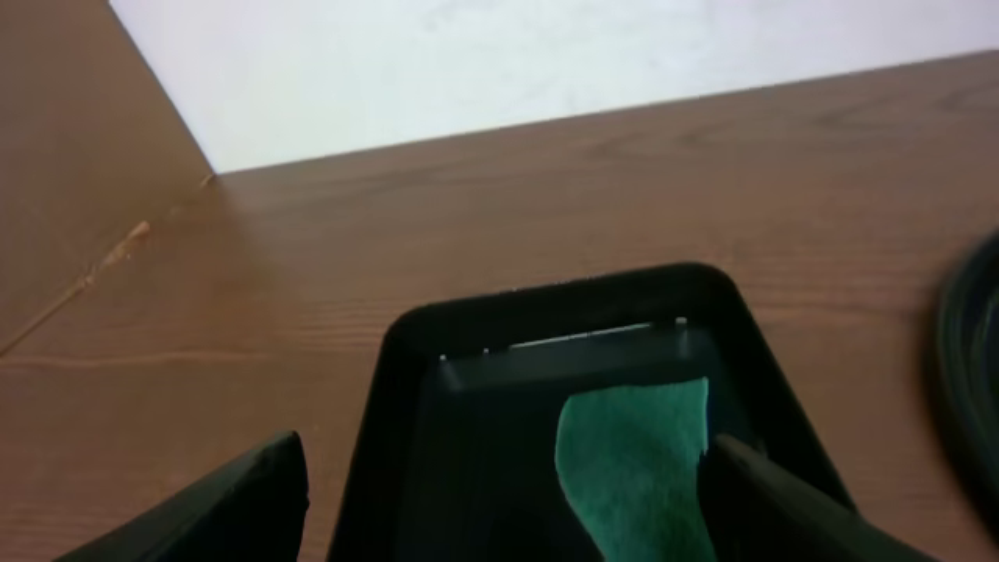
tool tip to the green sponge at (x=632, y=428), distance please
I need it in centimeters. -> 13.4 cm
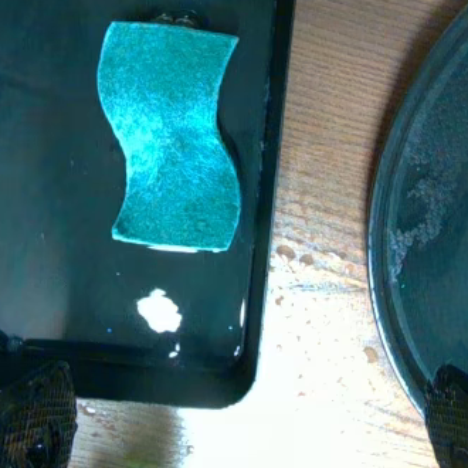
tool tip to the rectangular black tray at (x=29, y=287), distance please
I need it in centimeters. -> 22.8 cm
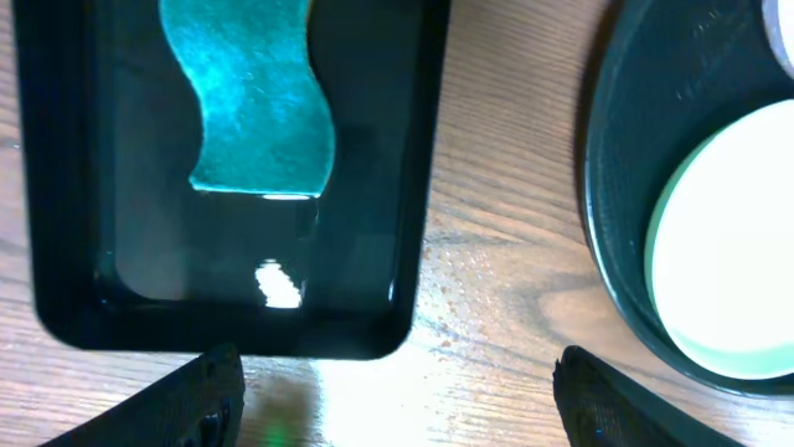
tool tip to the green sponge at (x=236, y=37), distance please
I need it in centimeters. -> 17.4 cm
